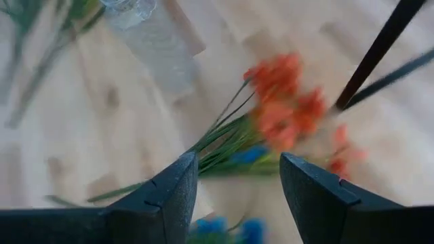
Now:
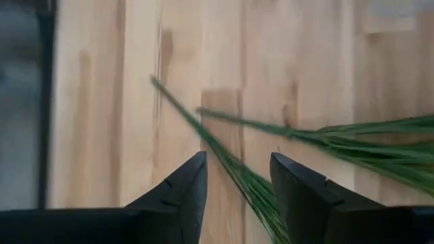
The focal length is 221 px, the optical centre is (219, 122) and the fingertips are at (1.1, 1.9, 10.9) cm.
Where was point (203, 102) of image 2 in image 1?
[89, 194]
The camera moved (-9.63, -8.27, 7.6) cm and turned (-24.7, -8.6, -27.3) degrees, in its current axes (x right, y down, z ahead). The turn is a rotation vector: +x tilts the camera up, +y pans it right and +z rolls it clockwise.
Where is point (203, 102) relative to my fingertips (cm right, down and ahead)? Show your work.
Same point in image 1: (89, 194)
Lens distortion: small
Without the rotation = (89, 194) rotated by (24.7, 8.6, 27.3) degrees = (133, 42)
Shift in x = 133 - 203 = -70 px
Pixels from centre = 133 - 219 = -86 px
Depth = (focal length * move right - pixels from centre * move ahead) / shift = (221 * (-9.63) - (-86) * 7.6) / (-70) = (-2128.23 - (-653.6)) / (-70) = -1474.63 / (-70) = 21.1 cm
Right of the camera = (x - centre x) * depth / focal length = (203 - 219) * 21.1 / 221 = -1.5 cm
Down from the camera = (y - centre y) * depth / focal length = (102 - 122) * 21.1 / 221 = -1.9 cm
From the fingertips = (right, down, depth) - fingertips = (-1.5, -1.9, 21.1) - (1.1, 1.9, 10.9) = (-2.6, -3.8, 10.2) cm
Between the fingers? no
